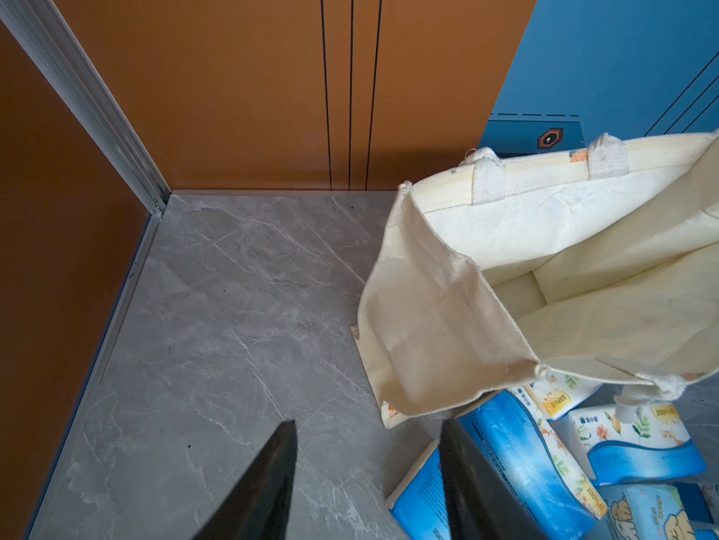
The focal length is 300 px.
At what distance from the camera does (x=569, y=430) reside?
33.0 cm

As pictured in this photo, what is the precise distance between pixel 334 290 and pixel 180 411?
25.6 centimetres

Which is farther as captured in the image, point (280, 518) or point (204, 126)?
point (204, 126)

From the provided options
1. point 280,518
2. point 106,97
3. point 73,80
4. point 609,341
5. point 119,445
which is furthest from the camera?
point 106,97

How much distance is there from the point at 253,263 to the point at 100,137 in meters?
0.29

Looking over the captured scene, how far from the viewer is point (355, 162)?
0.58 metres

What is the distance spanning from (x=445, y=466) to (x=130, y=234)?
0.64 m

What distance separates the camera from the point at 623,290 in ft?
1.11

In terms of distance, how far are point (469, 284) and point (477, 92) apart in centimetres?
41.3

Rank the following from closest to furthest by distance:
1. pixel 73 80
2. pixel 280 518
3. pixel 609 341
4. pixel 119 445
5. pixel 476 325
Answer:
1. pixel 280 518
2. pixel 476 325
3. pixel 609 341
4. pixel 119 445
5. pixel 73 80

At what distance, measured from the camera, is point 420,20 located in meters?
0.39

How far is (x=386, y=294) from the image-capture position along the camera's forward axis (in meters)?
0.30

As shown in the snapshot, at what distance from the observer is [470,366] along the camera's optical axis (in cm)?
21.8

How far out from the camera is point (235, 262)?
52.1cm

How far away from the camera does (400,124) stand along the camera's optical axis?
514 millimetres

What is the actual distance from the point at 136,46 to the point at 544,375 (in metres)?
0.58

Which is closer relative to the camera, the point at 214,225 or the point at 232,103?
the point at 232,103

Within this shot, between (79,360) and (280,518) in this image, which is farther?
(79,360)

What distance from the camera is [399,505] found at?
1.050 feet

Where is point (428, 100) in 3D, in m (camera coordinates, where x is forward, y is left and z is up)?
(0.481, -0.112, 0.258)

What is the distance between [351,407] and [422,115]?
0.45m

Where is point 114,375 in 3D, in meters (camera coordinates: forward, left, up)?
(0.429, 0.332, -0.134)

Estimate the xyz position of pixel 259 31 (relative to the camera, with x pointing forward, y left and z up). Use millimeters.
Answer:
(399, 130, 294)
